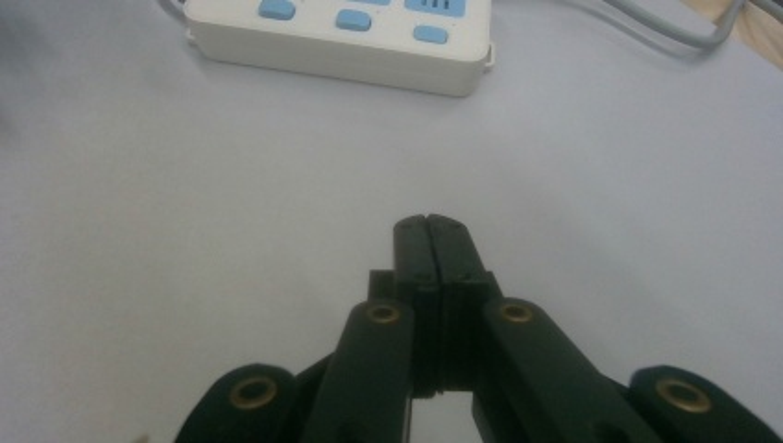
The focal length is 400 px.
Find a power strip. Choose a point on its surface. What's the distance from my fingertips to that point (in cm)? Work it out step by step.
Where the fingertips would meet: pixel (422, 244), depth ≈ 11.2 cm
Power strip: pixel (401, 43), depth ≈ 21.4 cm
Forward = object depth - fingertip depth = 21.4 - 11.2 = 10.2 cm
Right of the fingertips ≈ -0.3 cm
Down from the fingertips ≈ -10.2 cm
Total distance = sqrt(forward^2 + right^2 + down^2) = sqrt(10.2^2 + (-0.3)^2 + (-10.2)^2) = 14.4 cm
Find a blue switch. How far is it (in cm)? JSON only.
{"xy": [355, 21], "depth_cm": 21.5}
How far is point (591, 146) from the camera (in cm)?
23.2
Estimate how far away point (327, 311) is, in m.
0.183
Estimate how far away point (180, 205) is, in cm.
19.9
